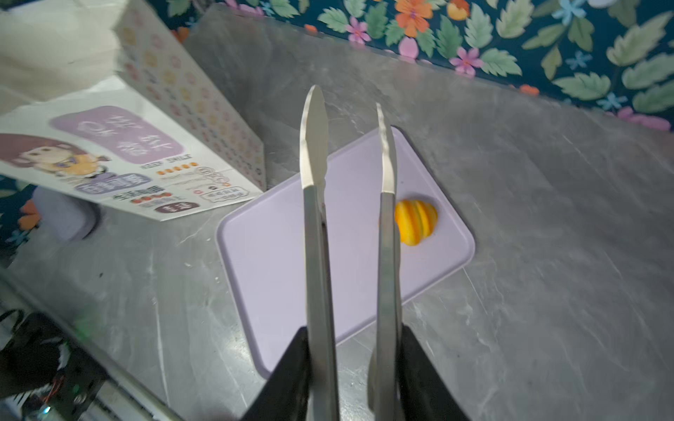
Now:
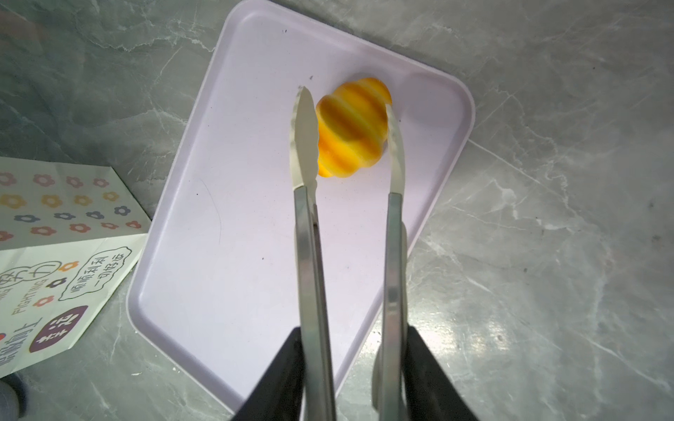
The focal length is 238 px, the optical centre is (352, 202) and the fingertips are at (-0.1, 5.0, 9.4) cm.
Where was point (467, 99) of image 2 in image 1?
[472, 248]
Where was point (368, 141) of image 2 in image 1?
[417, 235]
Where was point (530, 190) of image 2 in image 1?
[480, 314]
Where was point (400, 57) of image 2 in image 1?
[451, 206]
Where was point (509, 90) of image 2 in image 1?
[494, 258]
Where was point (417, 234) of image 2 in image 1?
[412, 297]
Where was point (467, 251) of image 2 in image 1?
[433, 325]
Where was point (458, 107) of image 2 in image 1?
[466, 249]
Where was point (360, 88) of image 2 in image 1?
[425, 206]
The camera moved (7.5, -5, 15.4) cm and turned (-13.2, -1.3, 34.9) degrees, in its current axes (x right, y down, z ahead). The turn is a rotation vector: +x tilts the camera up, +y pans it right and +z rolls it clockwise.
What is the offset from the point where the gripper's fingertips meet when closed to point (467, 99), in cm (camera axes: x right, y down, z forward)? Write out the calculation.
In image 1: (472, 248)
Lens distortion: small, but non-square pixels can throw off triangulation
Depth by eye ~ 20.1 cm
Right of the camera ~ 9.7 cm
Down from the camera ~ -8.2 cm
From the fingertips = (right, down, depth) - fingertips = (9.7, -8.2, 20.1) - (-0.1, 5.0, 9.4) = (9.8, -13.2, 10.7) cm
Between the fingers? no
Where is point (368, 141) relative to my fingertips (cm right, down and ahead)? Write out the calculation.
In image 1: (417, 235)
Lens distortion: small
With the camera's turn undone = (417, 235) rotated by (13.2, 1.3, -34.9) degrees = (414, 138)
Parallax in x = 414 - 368 = 46 px
Pixels from centre = 414 - 352 = 62 px
Depth = (focal length * move right - pixels from centre * move ahead) / parallax = (238 * 7.5 - 62 * 15.4) / 46 = (1785 - 954.8) / 46 = 830.2 / 46 = 18.0 cm
Right of the camera ~ 1.2 cm
Down from the camera ~ -4.4 cm
From the fingertips = (right, down, depth) - fingertips = (1.2, -4.4, 18.0) - (-0.1, 5.0, 9.4) = (1.3, -9.4, 8.6) cm
Between the fingers? no
